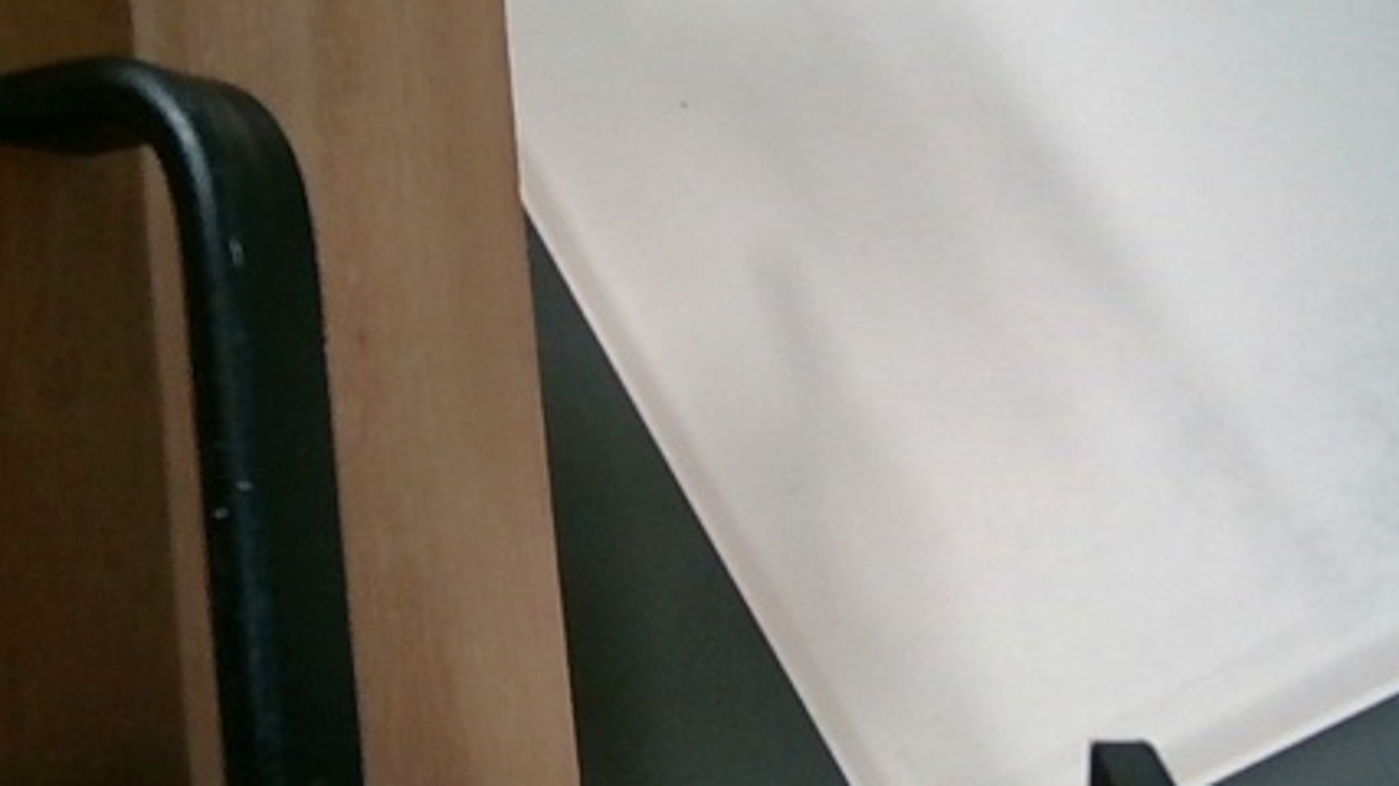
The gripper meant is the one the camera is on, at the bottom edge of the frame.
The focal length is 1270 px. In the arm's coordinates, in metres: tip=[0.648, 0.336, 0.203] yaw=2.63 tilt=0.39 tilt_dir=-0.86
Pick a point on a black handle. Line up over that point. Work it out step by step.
Black handle: pixel (257, 525)
Going straight down, the gripper lands at: (1034, 517)
Gap right in the image ≈ -0.022 m
Gap up in the image ≈ 0.036 m
Image right, in the arm's axes = (cos(yaw), sin(yaw)) = (cos(2.63), sin(2.63)) = (-0.872, 0.490)
Image up, in the arm's axes = (-sin(yaw), cos(yaw)) = (-0.490, -0.872)
Move = gap right · image right + gap up · image up = -0.022 · (-0.872, 0.490) + 0.036 · (-0.490, -0.872) = (0.002, -0.042) m
New position = tip + move = (0.648, 0.336) + (0.002, -0.042) = (0.650, 0.294) m
Length of the move = √(0.002² + (-0.042)²) = 0.042 m
Lined up before moving (within 0.02 m)? 0.042 ≥ 0.02, so no
